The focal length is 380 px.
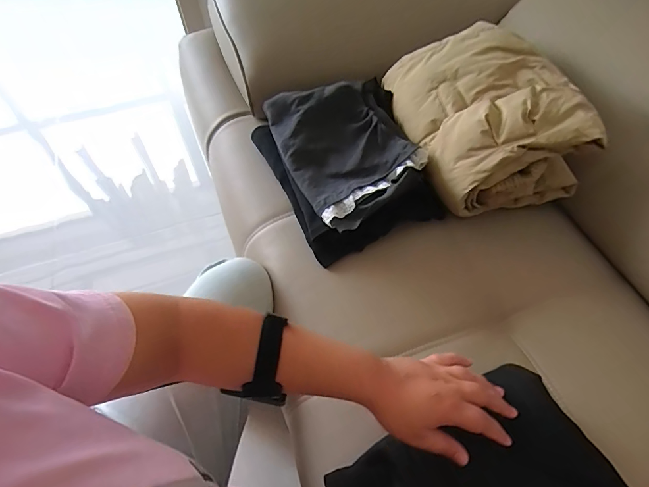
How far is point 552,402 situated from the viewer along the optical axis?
41.4 centimetres

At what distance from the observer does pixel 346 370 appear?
1.175 ft

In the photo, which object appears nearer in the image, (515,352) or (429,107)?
(515,352)

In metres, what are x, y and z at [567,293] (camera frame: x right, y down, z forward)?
(0.360, 0.074, 0.570)

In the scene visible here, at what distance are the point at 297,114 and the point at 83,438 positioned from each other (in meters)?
0.526

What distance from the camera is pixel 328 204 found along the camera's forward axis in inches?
21.17

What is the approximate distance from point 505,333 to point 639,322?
0.210 metres

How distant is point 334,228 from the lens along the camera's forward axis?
52.8 centimetres

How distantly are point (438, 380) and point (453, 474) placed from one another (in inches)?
4.09

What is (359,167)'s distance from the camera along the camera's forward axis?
1.905 feet

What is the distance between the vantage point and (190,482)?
0.718ft

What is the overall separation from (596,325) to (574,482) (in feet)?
0.818

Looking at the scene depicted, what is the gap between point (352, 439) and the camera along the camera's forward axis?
0.443 m

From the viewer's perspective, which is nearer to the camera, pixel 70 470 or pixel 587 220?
pixel 70 470

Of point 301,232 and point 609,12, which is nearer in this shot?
point 301,232

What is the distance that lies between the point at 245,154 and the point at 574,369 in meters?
0.646

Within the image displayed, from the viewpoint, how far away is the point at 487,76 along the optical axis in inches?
23.34

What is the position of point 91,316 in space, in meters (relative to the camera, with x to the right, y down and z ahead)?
(-0.154, 0.048, 0.253)

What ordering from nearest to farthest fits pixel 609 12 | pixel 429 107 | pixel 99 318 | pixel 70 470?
pixel 70 470 → pixel 99 318 → pixel 429 107 → pixel 609 12

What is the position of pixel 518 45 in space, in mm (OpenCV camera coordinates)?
(310, -316, 615)

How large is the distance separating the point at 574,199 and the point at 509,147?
0.780 feet

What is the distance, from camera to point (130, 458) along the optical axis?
20.7 cm

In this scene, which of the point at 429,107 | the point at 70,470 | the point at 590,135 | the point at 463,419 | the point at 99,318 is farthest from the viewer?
the point at 429,107
